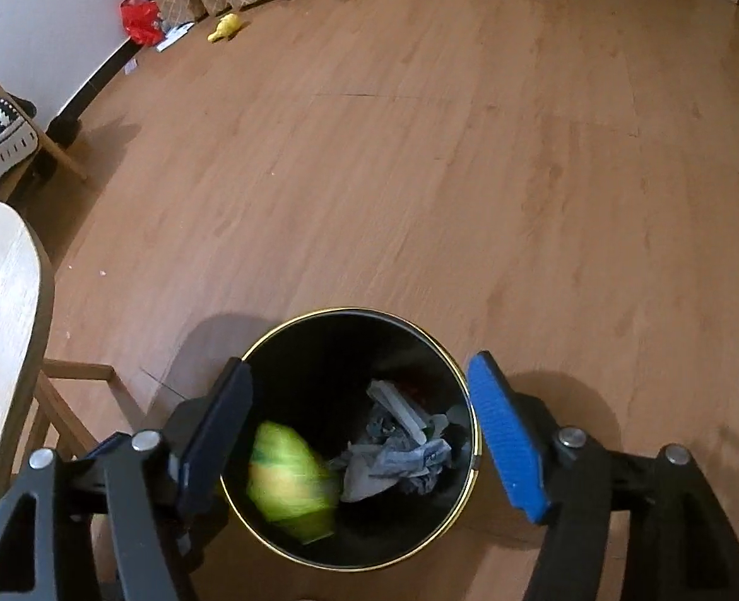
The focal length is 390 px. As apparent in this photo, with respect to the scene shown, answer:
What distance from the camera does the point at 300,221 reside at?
738mm

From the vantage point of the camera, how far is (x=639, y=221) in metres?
0.56

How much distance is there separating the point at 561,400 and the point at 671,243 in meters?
0.35

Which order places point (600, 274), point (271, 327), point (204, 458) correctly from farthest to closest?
point (271, 327) > point (600, 274) > point (204, 458)

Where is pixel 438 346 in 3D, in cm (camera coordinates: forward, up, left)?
(31.4, -3.8, -5.6)

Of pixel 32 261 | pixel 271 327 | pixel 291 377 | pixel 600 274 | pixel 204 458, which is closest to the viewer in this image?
pixel 204 458

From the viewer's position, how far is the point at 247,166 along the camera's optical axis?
2.784 feet

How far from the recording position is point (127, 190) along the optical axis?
38.16 inches

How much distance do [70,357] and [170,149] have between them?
66.7 centimetres

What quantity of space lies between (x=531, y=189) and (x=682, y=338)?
37.9cm

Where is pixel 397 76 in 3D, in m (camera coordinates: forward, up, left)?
(0.856, 0.559, -0.073)

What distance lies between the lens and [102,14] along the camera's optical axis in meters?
1.29

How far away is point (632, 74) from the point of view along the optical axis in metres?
0.69

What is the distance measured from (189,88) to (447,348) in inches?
49.96

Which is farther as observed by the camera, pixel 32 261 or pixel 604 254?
pixel 604 254

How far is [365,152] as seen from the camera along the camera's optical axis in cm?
77.2

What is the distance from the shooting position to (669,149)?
592mm

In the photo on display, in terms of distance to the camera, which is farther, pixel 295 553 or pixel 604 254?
pixel 604 254

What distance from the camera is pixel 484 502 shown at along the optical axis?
1.538 feet

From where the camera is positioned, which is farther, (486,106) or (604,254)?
(486,106)

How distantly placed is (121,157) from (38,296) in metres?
1.16

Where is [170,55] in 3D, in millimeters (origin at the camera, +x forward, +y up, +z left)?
(1369, 1126, 935)

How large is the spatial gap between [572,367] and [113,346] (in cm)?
90.7
